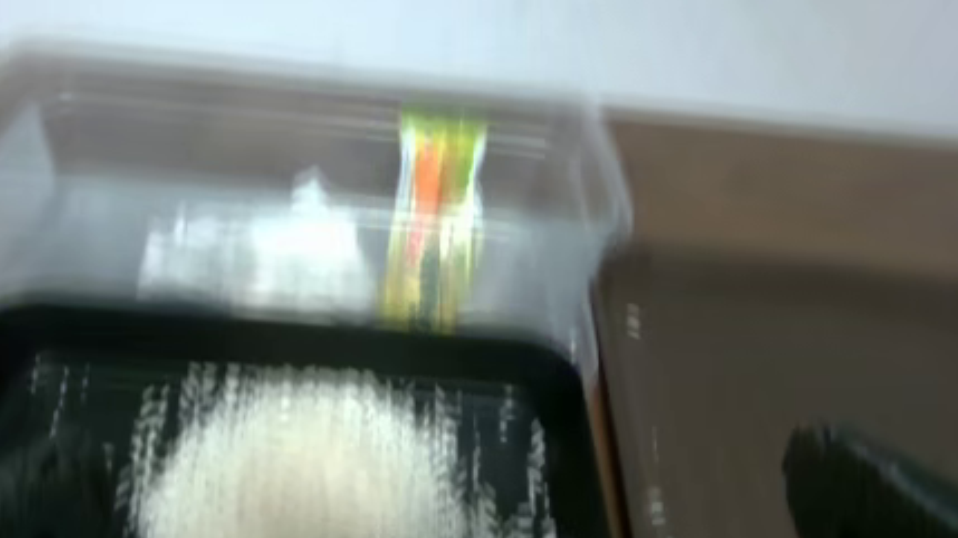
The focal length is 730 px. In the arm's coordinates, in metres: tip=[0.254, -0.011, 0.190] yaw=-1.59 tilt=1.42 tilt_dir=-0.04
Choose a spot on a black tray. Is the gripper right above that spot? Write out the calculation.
Black tray: pixel (52, 364)
Going straight down, the gripper lands: below the picture
Offset right in the picture: about -0.162 m
Offset up in the picture: about 0.182 m
Picture right, in the arm's axes = (cos(yaw), sin(yaw)) = (cos(-1.59), sin(-1.59)) = (-0.019, -1.000)
Picture up, in the arm's axes = (-sin(yaw), cos(yaw)) = (1.000, -0.019)
Move = offset right * picture right + offset up * picture up = -0.162 * (-0.019, -1.000) + 0.182 * (1.000, -0.019) = (0.185, 0.159) m
Target = tip + move = (0.254, -0.011) + (0.185, 0.159) = (0.439, 0.148) m
Distance to move = sqrt(0.185^2 + 0.159^2) = 0.244 m
Lined up (within 0.02 m)? 0.244 >= 0.02, so no
